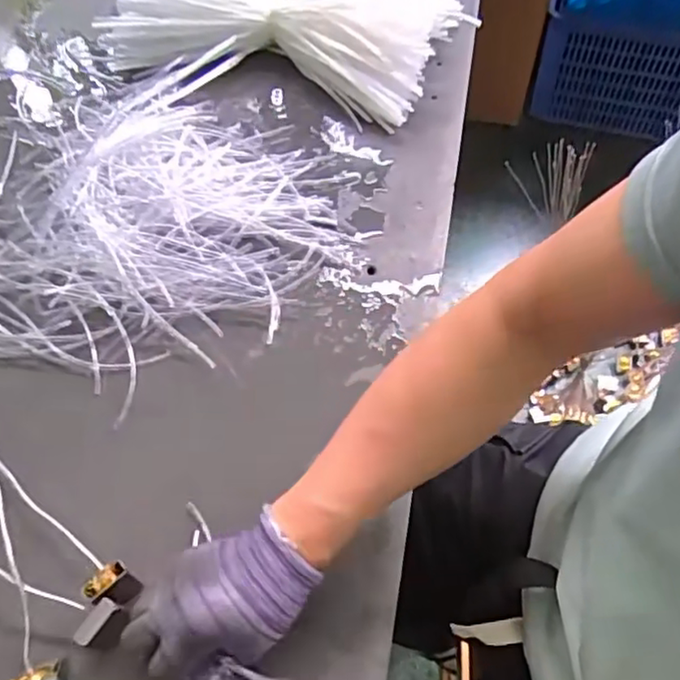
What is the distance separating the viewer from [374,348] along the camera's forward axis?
0.574 metres

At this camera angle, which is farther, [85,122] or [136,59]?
[136,59]

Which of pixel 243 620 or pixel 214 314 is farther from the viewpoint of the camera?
pixel 214 314

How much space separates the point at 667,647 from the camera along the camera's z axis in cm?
28.2

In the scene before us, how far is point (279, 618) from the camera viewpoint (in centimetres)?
40.1

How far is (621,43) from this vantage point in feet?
5.098

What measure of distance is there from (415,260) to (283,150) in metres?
0.206

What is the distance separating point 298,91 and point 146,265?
1.025 feet

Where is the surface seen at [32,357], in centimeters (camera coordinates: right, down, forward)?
(-27.9, 1.6, 57.6)

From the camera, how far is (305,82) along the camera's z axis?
0.768 metres

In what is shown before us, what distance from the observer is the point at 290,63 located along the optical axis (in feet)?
2.563

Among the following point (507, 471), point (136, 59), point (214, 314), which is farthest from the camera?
point (136, 59)

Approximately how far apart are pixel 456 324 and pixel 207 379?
0.839ft

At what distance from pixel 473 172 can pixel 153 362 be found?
1.425 m

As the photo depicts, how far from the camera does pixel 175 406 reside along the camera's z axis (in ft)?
1.829

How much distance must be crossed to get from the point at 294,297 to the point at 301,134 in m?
0.229

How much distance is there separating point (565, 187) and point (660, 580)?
2.979 feet

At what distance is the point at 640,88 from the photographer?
1.641 metres

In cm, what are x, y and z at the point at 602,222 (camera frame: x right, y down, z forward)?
(14.4, -6.5, 35.4)

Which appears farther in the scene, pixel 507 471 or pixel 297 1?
pixel 297 1

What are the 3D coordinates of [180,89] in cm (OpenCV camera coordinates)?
(-18.4, -28.8, 74.0)

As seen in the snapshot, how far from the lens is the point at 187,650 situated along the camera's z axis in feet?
1.244

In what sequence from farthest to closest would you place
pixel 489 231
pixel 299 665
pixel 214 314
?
1. pixel 489 231
2. pixel 214 314
3. pixel 299 665
